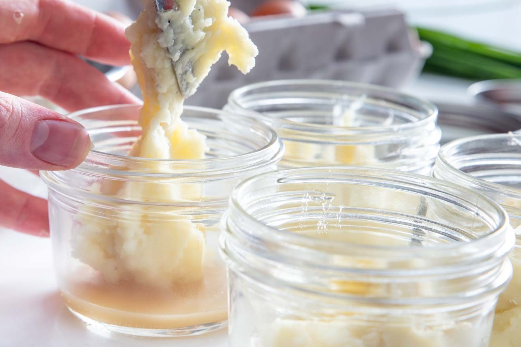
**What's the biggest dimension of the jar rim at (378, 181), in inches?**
3.0 inches

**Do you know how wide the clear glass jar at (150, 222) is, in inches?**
3.0 inches

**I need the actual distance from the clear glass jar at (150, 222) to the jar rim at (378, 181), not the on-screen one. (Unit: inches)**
2.8 inches

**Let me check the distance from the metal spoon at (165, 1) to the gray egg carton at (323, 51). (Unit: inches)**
8.3 inches

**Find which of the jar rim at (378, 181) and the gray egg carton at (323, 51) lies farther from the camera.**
the gray egg carton

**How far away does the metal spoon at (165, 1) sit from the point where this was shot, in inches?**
12.6 inches

